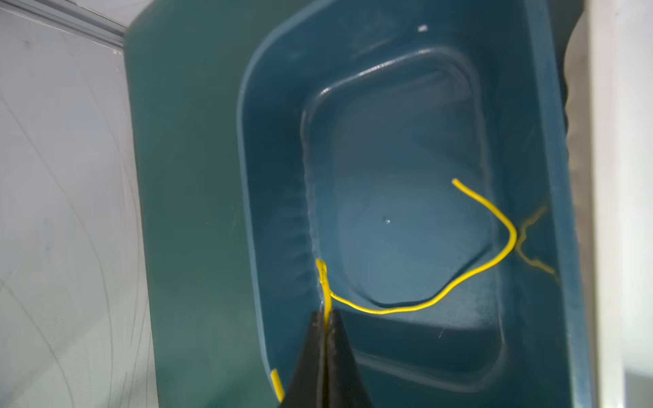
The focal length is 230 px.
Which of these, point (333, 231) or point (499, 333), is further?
point (333, 231)

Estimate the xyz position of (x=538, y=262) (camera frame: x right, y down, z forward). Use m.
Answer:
(0.092, 0.026, 0.097)

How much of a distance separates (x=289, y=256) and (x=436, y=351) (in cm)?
12.4

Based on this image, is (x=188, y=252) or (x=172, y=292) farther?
(x=172, y=292)

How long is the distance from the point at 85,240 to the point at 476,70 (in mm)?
543

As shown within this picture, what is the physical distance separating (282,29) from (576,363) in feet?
0.65

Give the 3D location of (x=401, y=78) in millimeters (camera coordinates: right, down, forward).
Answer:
(56, -78, 163)

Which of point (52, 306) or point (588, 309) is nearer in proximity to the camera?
point (588, 309)

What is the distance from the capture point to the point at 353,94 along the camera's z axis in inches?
7.17

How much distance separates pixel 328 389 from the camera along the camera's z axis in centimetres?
6.3

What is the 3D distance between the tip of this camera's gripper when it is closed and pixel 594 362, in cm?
9.5

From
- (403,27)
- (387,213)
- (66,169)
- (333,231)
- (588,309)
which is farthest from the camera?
(66,169)

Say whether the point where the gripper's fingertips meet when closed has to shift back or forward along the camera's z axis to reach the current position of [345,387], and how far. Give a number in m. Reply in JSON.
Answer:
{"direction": "back", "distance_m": 0.035}

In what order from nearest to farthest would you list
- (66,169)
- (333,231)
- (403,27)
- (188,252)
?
(403,27) < (333,231) < (188,252) < (66,169)

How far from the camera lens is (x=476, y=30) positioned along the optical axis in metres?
0.12

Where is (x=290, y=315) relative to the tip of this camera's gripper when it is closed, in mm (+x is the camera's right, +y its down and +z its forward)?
(-25, 38, 89)

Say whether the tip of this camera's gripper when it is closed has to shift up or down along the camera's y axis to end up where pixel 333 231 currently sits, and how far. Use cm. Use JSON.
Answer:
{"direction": "up", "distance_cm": 2.2}

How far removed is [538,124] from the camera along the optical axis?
0.277ft

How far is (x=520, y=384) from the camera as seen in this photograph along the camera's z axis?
0.396ft

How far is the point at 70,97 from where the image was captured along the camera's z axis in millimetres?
365

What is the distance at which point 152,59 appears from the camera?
0.36 m

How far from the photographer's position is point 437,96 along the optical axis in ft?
0.50

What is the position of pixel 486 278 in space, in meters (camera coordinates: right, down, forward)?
(0.103, 0.048, 0.143)

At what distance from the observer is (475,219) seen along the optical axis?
0.477ft

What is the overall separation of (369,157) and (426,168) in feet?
0.14

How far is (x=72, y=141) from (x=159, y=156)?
143mm

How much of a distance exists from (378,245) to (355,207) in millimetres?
33
